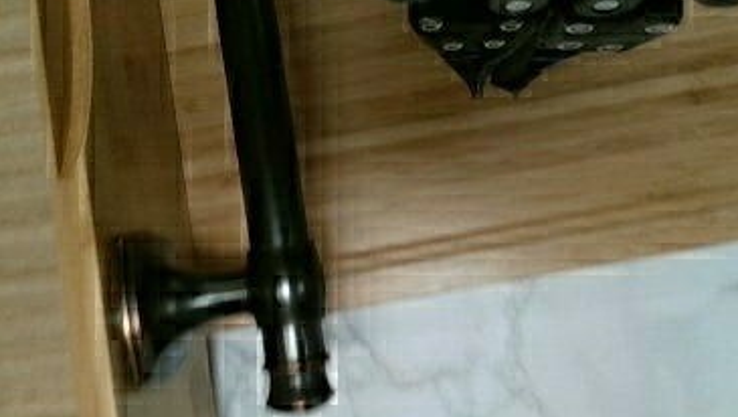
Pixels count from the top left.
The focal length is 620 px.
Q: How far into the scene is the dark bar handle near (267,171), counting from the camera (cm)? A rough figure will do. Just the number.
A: 23
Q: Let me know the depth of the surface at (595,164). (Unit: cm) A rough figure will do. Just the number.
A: 28
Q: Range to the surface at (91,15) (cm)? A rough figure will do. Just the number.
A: 22
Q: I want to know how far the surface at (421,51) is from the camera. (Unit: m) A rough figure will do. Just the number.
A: 0.28
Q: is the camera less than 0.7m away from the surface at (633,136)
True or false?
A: True.
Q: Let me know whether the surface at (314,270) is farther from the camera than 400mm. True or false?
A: False.
